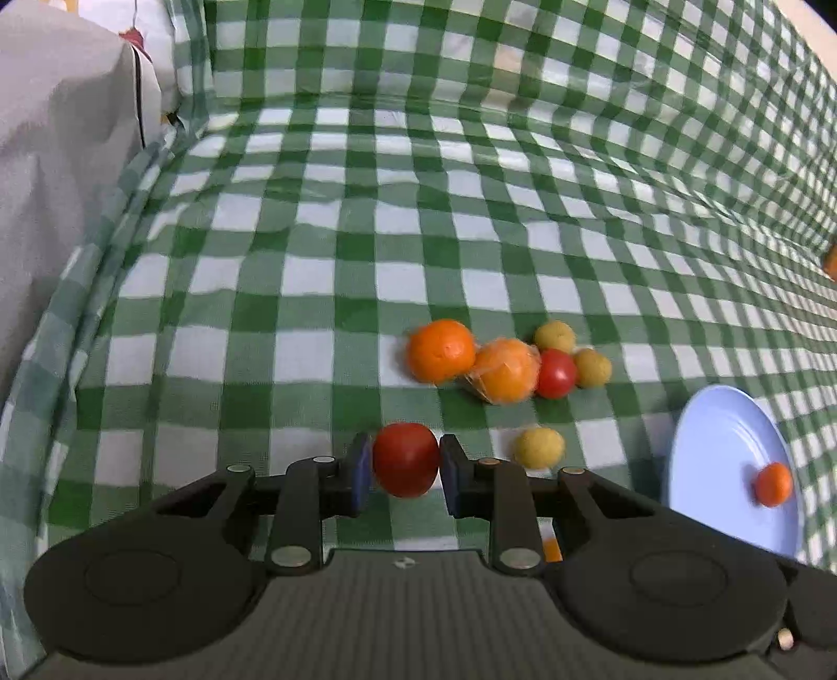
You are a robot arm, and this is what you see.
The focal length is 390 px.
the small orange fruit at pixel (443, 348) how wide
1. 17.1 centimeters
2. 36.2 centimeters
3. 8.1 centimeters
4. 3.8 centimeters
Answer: 4. 3.8 centimeters
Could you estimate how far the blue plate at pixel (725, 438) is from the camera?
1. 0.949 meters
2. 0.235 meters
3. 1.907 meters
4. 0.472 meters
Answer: 2. 0.235 meters
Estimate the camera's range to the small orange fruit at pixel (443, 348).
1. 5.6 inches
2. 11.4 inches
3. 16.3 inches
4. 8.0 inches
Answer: 4. 8.0 inches
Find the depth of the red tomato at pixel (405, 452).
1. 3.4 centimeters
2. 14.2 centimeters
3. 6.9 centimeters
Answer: 2. 14.2 centimeters
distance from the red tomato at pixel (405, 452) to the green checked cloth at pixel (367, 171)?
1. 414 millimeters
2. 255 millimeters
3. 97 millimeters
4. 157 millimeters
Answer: 2. 255 millimeters
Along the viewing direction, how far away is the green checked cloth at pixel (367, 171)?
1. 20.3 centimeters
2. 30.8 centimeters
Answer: 2. 30.8 centimeters
